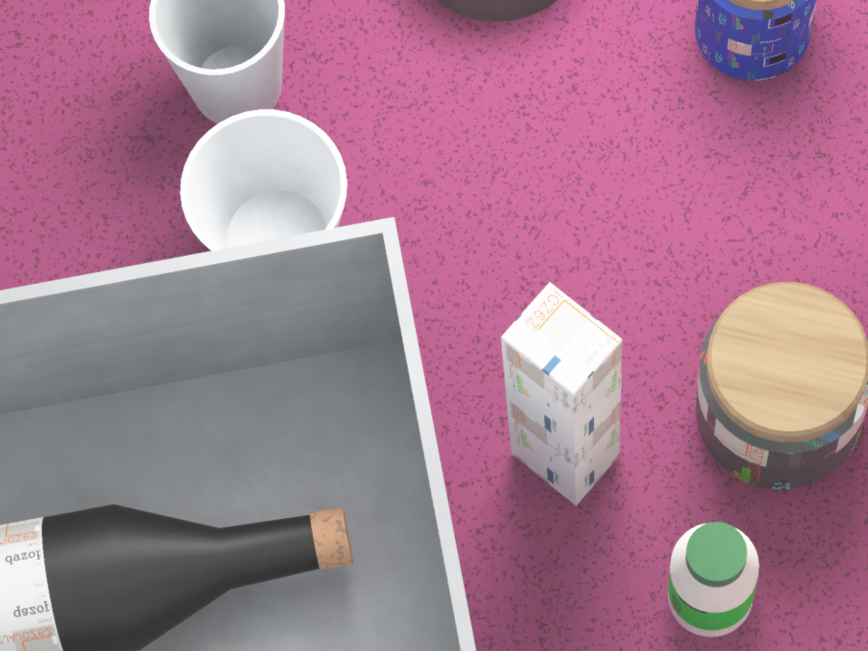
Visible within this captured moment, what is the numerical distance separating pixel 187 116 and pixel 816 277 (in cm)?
35.5

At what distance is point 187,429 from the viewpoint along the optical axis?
1705 mm

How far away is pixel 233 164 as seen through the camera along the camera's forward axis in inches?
67.24

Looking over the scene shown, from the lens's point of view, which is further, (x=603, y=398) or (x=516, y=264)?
(x=516, y=264)

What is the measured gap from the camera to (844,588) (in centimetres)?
166.4

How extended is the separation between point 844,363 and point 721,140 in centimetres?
19.2

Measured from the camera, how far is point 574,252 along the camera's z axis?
1729mm

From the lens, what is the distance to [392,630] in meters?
1.67

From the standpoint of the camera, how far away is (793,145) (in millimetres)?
1742

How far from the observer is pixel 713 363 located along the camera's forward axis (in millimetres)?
1607

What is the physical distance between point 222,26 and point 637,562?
1.217 ft

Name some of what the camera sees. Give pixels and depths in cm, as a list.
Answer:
- bottle (712,579): 157.5 cm

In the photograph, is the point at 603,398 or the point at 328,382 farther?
the point at 328,382

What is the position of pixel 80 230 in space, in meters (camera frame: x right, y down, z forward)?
(-0.192, -0.052, 1.747)

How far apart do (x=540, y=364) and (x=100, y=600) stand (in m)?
0.27

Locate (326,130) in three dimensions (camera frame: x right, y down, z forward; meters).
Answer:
(-0.059, -0.107, 1.758)

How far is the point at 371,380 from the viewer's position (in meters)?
1.71
